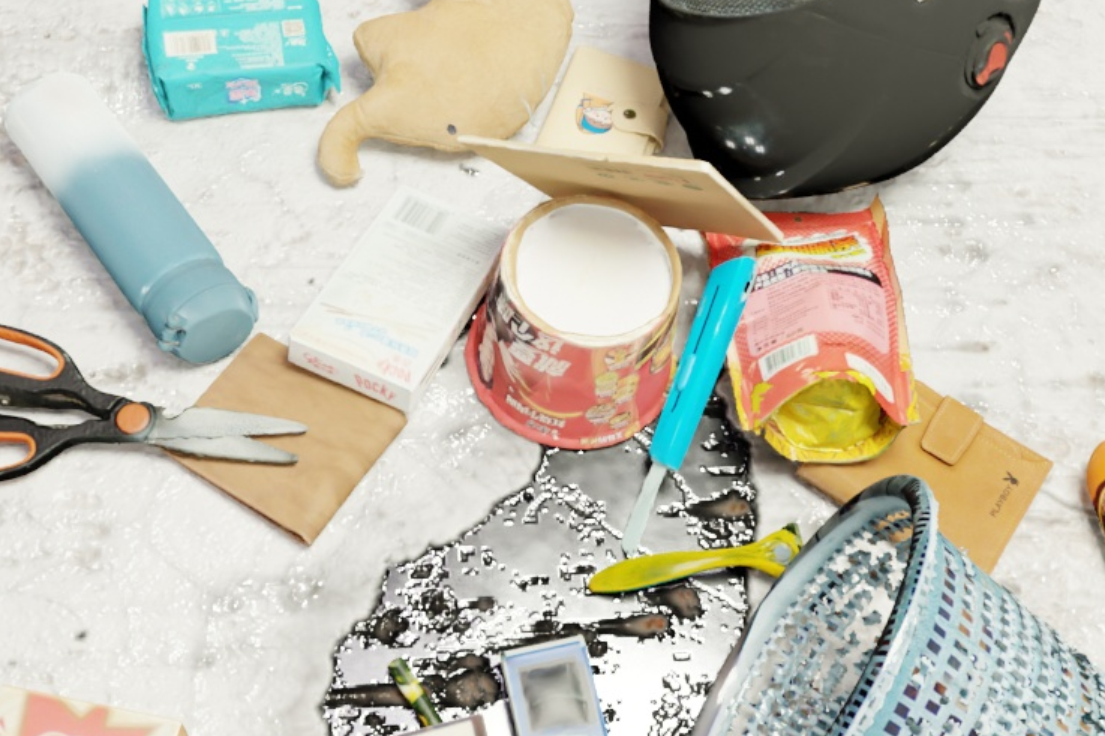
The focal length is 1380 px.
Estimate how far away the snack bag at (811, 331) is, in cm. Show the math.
Opposite edges: (794, 211), (836, 464)
True size parallel to the image plane ≈ 16.6 cm
Size in pixels = √((836 - 794)² + (464 - 211)²) = 256 px
Depth = focal length · true size / size in pixels = 1380 · 16.6 / 256 = 89.5 cm
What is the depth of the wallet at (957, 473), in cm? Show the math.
Opposite edges: (802, 464), (989, 572)
True size parallel to the image plane ≈ 13.6 cm
Size in pixels = √((989 - 802)² + (572 - 464)²) = 216 px
Depth = focal length · true size / size in pixels = 1380 · 13.6 / 216 = 86.9 cm
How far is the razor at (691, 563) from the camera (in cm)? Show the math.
Opposite edges: (587, 589), (801, 546)
True size parallel to the image plane ≈ 13.0 cm
Size in pixels = √((801 - 587)² + (589 - 546)²) = 218 px
Depth = focal length · true size / size in pixels = 1380 · 13.0 / 218 = 82.3 cm
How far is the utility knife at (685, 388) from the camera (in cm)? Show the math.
Opposite edges: (738, 257), (634, 555)
True size parallel to the image plane ≈ 19.5 cm
Size in pixels = √((738 - 634)² + (555 - 257)²) = 316 px
Depth = focal length · true size / size in pixels = 1380 · 19.5 / 316 = 85.2 cm
